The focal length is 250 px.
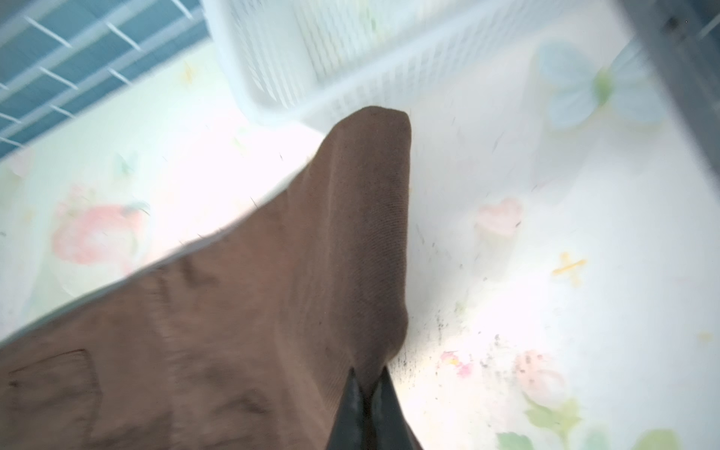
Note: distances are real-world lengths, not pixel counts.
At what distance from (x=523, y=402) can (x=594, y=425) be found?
0.170ft

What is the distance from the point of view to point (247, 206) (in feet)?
0.985

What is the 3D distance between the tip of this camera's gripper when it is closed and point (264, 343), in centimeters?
21.1

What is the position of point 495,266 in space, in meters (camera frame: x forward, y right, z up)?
(0.232, 0.120, -0.028)

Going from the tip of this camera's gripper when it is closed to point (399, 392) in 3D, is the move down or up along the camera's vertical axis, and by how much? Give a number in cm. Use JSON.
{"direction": "down", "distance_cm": 8.7}

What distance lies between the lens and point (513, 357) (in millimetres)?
220

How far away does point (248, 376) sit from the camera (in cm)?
27.0

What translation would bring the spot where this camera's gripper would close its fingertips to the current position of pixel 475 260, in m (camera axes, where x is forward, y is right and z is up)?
(0.143, 0.104, 0.027)

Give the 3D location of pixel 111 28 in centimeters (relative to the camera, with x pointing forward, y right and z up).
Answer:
(32.7, -32.6, 24.7)

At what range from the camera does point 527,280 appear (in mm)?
225

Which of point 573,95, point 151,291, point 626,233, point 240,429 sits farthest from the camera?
point 151,291

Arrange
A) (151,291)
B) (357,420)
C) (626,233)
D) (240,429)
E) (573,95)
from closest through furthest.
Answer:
(357,420)
(626,233)
(573,95)
(240,429)
(151,291)

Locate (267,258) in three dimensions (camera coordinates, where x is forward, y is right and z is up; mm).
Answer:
(275, -106, -26)

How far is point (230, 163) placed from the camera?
315 mm

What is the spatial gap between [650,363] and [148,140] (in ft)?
1.939

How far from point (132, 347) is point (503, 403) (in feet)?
1.363

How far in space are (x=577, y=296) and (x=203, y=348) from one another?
1.241 feet

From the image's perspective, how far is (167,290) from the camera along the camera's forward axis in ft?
1.009

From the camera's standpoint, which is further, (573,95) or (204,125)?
(204,125)

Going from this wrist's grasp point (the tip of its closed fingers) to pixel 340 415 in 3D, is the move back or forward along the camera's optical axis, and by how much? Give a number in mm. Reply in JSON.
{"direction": "back", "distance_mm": 24}

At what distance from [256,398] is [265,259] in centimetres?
13.5

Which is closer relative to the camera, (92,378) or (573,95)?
(573,95)

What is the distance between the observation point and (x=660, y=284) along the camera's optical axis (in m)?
0.204

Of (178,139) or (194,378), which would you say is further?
(178,139)

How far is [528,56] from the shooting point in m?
0.250

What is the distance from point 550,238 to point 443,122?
143 mm

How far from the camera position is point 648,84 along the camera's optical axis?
0.225m
